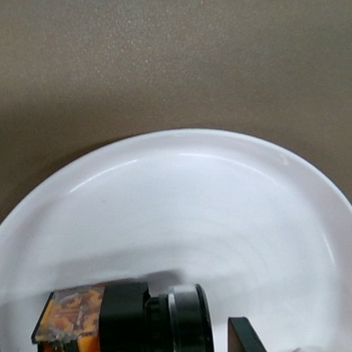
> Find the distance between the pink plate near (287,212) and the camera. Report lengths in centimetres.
17 centimeters
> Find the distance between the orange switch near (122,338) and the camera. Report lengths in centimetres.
14 centimeters
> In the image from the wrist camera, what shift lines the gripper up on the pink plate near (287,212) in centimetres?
right by 8 centimeters; up by 5 centimeters
